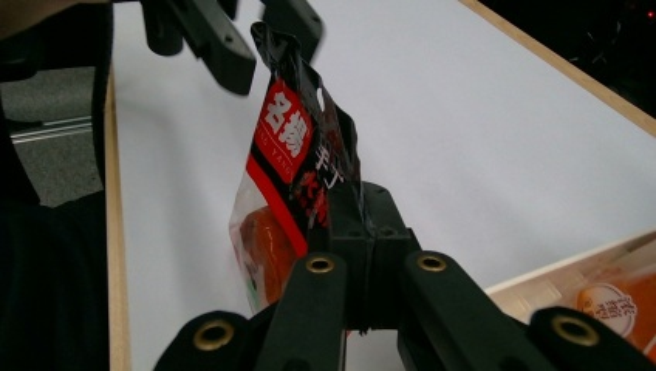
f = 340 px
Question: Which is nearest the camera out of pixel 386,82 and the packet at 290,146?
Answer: the packet at 290,146

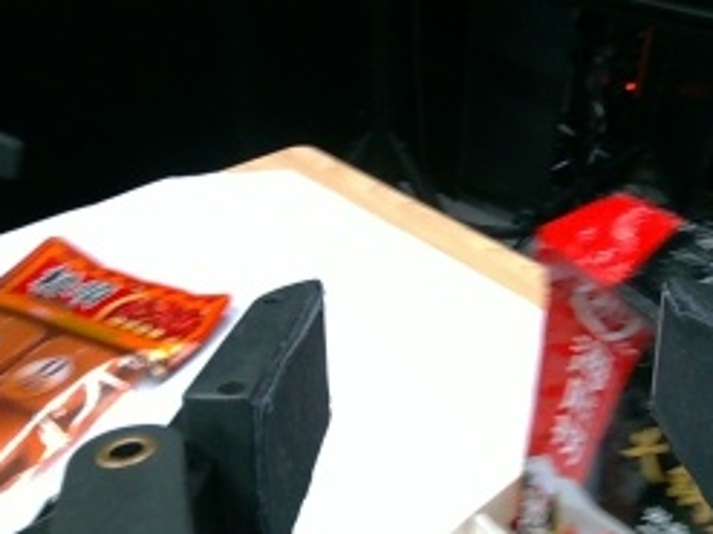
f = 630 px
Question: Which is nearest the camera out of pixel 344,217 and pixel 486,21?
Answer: pixel 344,217

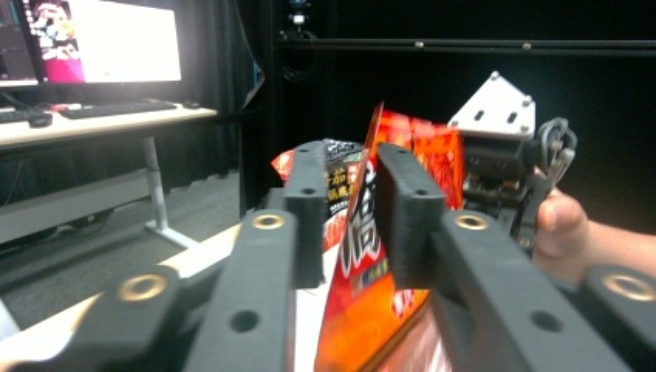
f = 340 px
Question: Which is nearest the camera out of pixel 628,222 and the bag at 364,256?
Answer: the bag at 364,256

